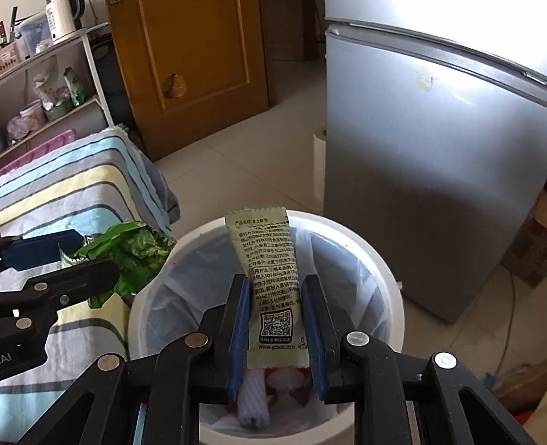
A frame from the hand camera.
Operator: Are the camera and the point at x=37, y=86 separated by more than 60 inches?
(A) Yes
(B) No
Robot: B
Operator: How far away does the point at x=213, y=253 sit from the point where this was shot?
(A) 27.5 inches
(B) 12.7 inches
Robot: B
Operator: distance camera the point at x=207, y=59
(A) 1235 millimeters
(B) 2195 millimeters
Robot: A
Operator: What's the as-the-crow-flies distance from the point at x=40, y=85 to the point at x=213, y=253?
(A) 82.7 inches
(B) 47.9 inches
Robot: B
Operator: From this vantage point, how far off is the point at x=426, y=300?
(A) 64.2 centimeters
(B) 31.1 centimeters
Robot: A
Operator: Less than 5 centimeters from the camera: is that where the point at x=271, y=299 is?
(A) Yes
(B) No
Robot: B
